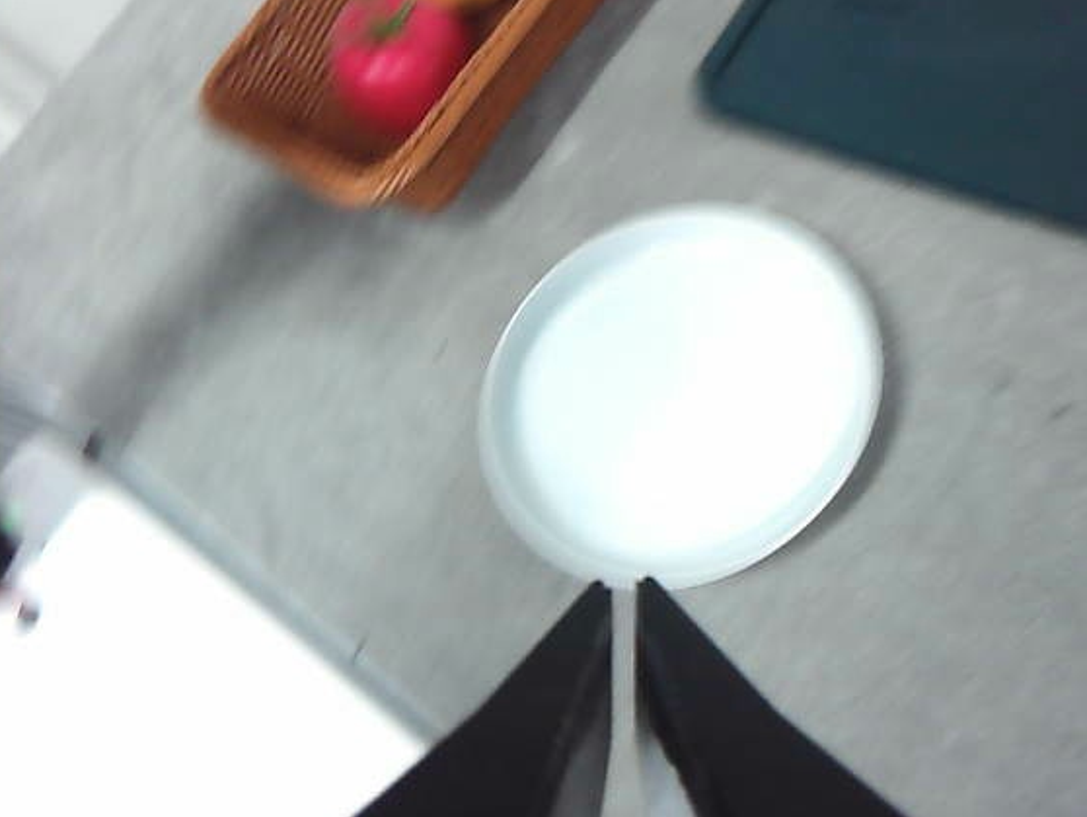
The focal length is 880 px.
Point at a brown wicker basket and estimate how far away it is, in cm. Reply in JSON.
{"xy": [267, 92], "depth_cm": 55.2}
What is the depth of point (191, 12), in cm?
68.2
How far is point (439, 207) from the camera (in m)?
0.508
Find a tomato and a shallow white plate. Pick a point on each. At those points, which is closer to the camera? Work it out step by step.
Tomato: pixel (398, 47), depth ≈ 47.6 cm
Shallow white plate: pixel (684, 385), depth ≈ 41.0 cm
Comparison: 41.0 < 47.6
Closer: shallow white plate
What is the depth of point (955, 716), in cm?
32.5
